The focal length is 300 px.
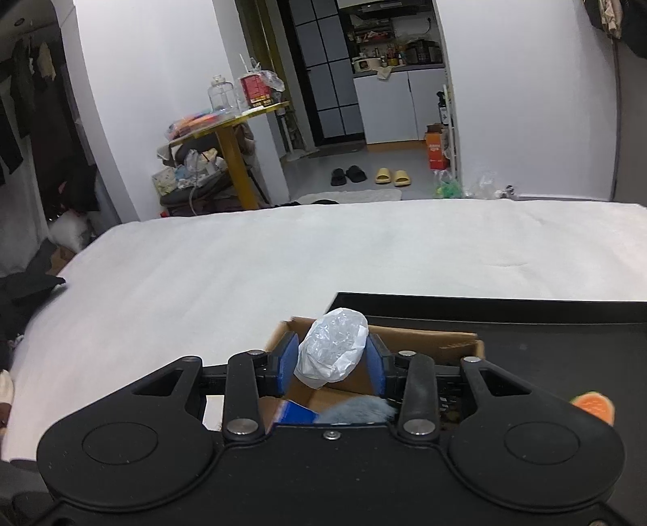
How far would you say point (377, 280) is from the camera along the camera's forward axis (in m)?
0.42

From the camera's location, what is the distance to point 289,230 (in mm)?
620

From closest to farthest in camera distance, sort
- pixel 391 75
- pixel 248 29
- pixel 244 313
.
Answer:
pixel 244 313
pixel 391 75
pixel 248 29

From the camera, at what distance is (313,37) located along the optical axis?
8.020 feet

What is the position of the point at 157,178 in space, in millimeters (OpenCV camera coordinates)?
(-950, -489, 1413)

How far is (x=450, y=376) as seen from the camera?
84 mm

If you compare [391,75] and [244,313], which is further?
[391,75]

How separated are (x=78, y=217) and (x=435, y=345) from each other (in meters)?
2.55

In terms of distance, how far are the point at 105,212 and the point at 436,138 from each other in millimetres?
2273

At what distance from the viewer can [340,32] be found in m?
2.33

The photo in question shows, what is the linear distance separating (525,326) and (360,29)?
3.05m

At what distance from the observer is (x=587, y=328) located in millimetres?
238

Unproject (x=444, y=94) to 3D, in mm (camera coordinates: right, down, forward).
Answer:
(618, -946, 1369)

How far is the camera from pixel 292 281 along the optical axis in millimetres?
466

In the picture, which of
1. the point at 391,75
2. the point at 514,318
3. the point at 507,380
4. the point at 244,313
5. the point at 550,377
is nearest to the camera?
the point at 507,380

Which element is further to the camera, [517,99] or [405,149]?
[405,149]

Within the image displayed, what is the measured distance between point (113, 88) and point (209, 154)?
0.71 meters

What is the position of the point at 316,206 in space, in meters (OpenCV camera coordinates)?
(-0.033, -0.140, 0.688)

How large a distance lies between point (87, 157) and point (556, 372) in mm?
2712

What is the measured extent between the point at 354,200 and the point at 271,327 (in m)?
1.38

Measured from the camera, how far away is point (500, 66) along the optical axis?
950 millimetres

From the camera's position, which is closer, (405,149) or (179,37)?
(179,37)

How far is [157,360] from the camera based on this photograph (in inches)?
14.59
